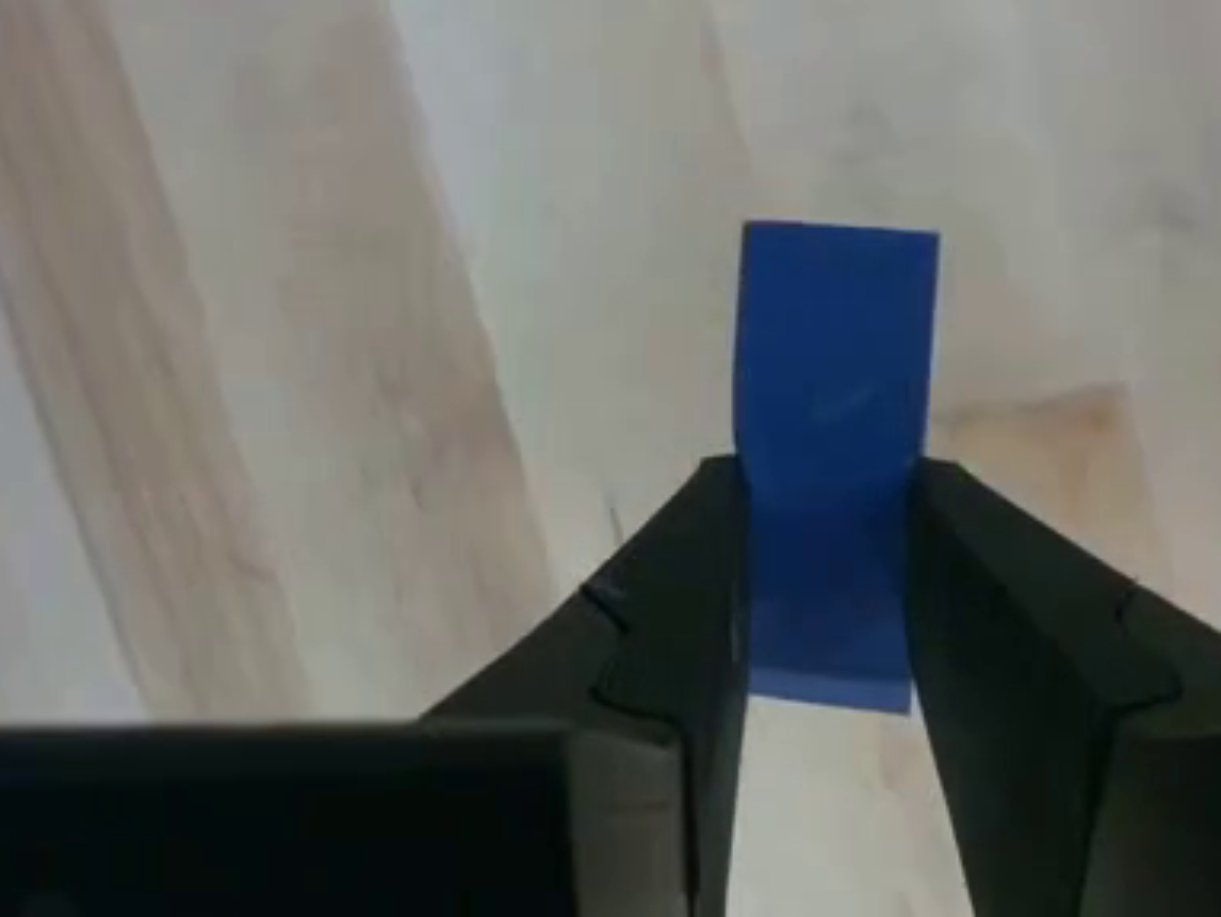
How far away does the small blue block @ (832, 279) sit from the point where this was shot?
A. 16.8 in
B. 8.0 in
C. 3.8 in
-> C.
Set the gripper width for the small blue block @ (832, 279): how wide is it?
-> 0.6 in
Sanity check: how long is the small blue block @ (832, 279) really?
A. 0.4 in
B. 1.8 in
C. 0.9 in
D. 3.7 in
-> B.
